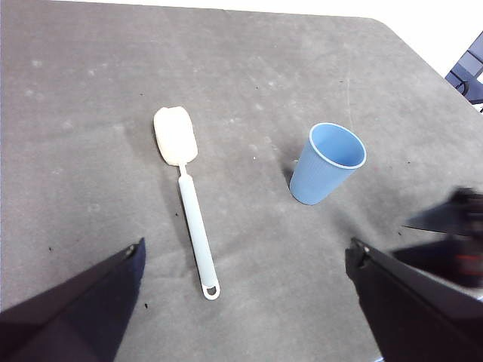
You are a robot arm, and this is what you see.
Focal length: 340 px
Ignoring left-right and up-down, how far ahead of the fingers along the tool axis is the cup seen at 326,163?
A. 20.3 centimetres
B. 29.8 centimetres
C. 13.8 centimetres
Answer: B. 29.8 centimetres
Is the cup seen at 326,163 further left than the gripper is?
A. Yes
B. No
Answer: B. No
